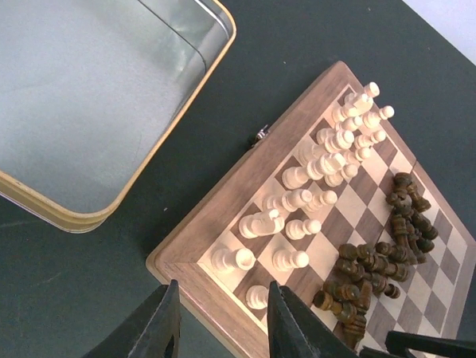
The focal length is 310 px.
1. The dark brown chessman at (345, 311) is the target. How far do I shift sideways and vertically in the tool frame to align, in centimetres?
Right by 9.1 centimeters, then down by 11.2 centimeters
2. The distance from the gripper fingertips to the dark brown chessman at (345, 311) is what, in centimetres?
17.8 centimeters
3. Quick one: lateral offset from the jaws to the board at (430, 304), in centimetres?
Right by 20.4 centimeters
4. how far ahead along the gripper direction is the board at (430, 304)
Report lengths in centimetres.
16.2 centimeters
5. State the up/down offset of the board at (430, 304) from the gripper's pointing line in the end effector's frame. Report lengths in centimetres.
Down by 16.3 centimeters
